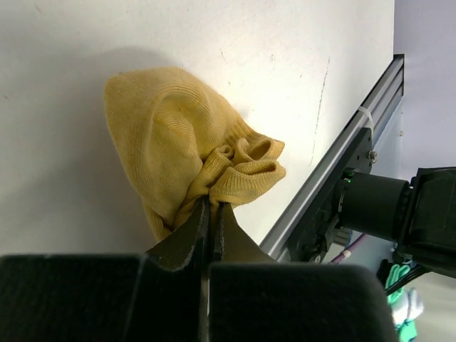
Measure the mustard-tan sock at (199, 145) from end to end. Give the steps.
Physical span ≈ 6.4 cm
Endpoints: (166, 66), (223, 202)
Apparent span = sqrt((223 - 166)^2 + (202 - 66)^2) = 147 px
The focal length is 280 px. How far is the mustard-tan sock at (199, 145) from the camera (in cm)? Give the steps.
Depth = focal length * physical span / apparent span = 280 * 6.4 / 147 = 12.2 cm
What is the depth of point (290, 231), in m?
0.248
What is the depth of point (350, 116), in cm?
31.9
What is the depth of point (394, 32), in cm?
42.3
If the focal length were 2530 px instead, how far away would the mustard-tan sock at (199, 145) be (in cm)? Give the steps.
Depth = focal length * physical span / apparent span = 2530 * 6.4 / 147 = 110.1 cm
